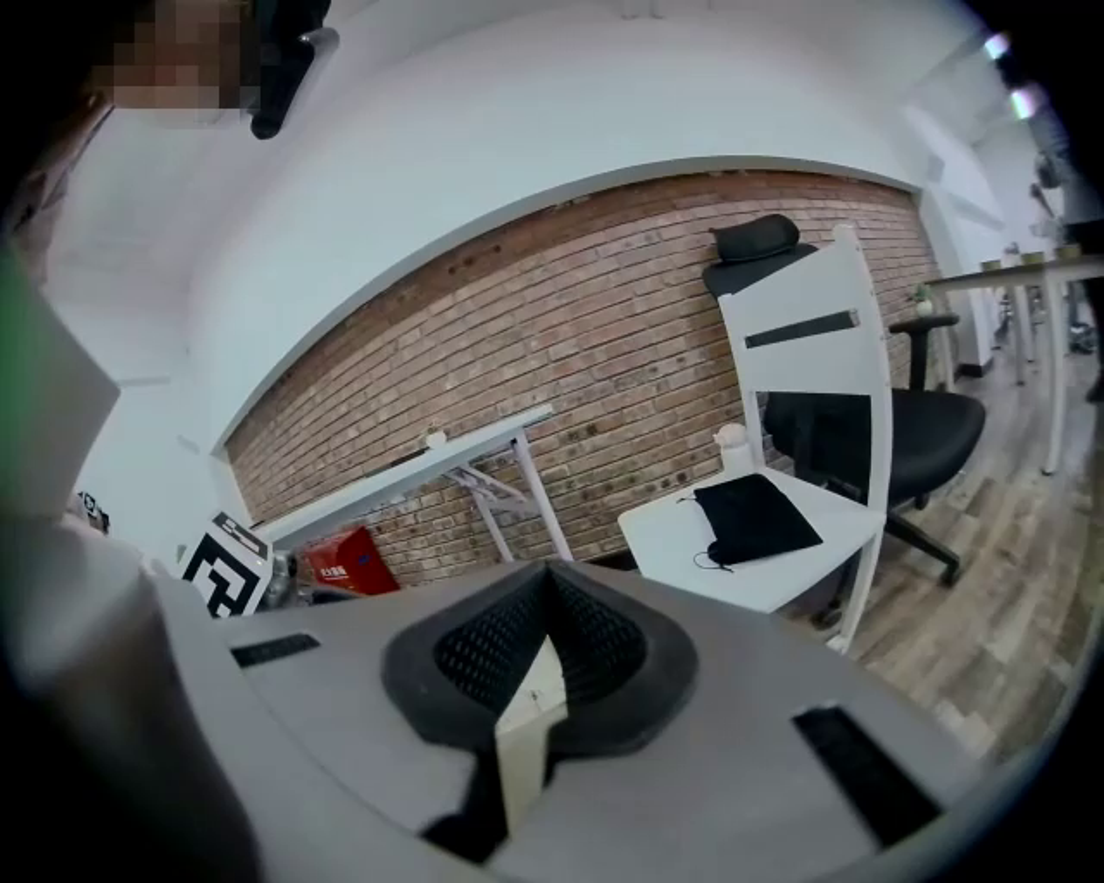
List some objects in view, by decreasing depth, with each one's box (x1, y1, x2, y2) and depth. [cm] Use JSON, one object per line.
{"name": "red box", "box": [304, 526, 400, 595], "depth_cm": 94.1}
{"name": "white bottle", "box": [714, 423, 754, 478], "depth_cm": 49.2}
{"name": "black drawstring pouch", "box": [693, 474, 823, 566], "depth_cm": 36.9}
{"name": "white folding table", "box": [255, 405, 573, 560], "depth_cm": 24.4}

